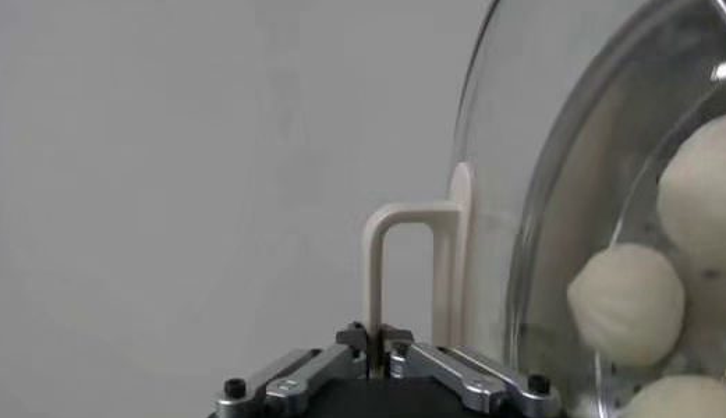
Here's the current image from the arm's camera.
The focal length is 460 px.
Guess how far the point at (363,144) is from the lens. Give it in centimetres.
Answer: approx. 57.1 cm
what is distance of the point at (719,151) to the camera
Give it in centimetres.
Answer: approx. 21.1 cm
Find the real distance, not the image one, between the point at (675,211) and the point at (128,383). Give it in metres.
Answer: approx. 0.602 m
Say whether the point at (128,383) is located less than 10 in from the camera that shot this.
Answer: no
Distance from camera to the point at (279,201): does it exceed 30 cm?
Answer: yes
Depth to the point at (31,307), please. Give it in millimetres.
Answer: approx. 552 mm
